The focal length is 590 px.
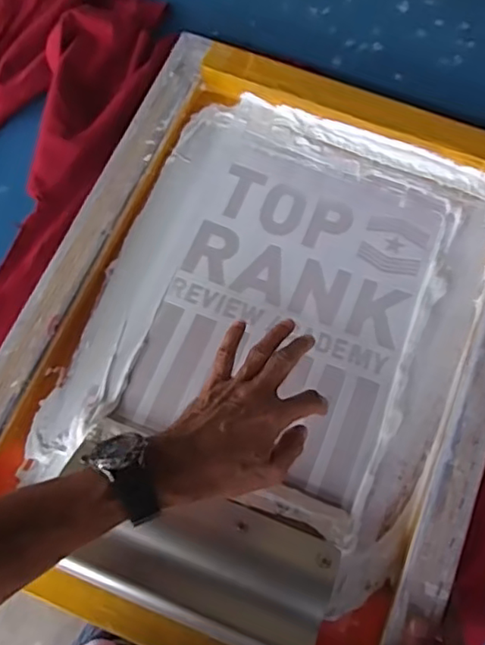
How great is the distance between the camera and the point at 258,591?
1.584ft

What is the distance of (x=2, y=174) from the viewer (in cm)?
67.3

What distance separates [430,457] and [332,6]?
0.58 m

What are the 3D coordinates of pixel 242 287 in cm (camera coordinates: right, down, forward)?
(0.0, -3.7, 62.9)

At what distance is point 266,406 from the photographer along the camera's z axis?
483 millimetres

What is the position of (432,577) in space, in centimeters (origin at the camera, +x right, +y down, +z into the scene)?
(16.2, 21.8, 49.3)

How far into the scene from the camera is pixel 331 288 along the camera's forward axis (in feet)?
2.06

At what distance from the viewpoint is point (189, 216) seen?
65.6 centimetres

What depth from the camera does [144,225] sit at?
0.65 metres

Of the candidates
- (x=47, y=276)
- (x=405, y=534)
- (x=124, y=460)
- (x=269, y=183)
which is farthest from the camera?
(x=269, y=183)

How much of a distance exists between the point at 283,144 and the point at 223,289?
7.67 inches

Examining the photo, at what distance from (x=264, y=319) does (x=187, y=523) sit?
0.734 ft

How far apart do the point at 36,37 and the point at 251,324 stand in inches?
17.46

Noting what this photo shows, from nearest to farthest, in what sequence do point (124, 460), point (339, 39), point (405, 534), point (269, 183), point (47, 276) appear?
point (124, 460) → point (405, 534) → point (47, 276) → point (269, 183) → point (339, 39)

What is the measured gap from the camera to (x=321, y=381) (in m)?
0.59

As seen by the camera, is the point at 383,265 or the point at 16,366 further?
the point at 383,265

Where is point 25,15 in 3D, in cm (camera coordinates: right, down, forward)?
(-27.1, -38.2, 75.5)

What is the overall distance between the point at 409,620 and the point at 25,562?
1.015ft

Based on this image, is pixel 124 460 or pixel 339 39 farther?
pixel 339 39

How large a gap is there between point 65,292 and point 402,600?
0.42 metres

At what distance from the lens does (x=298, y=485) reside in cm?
55.6

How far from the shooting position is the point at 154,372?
1.938ft

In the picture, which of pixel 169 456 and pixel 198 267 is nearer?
pixel 169 456
